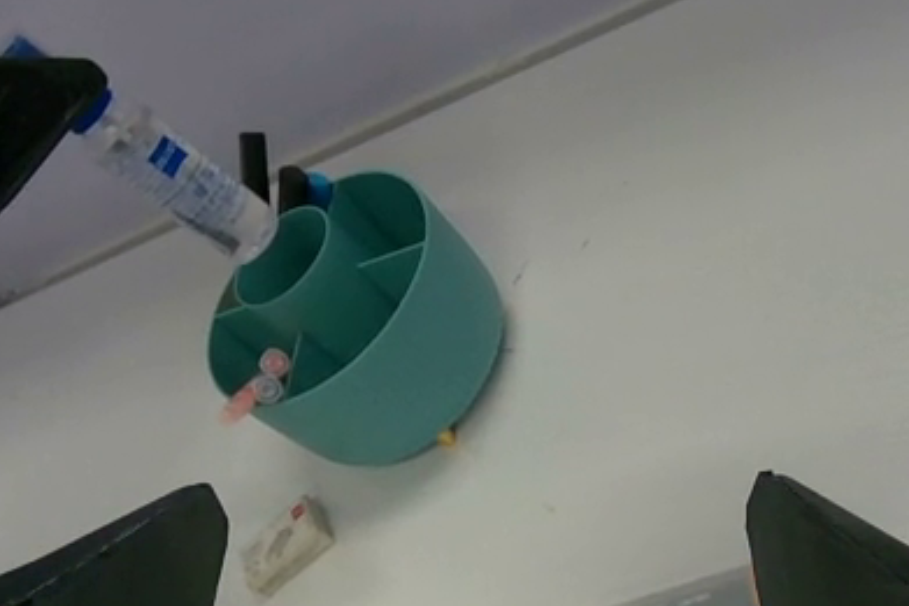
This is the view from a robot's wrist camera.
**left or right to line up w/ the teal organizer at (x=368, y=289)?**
left

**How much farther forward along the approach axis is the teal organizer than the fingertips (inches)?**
10.1 inches

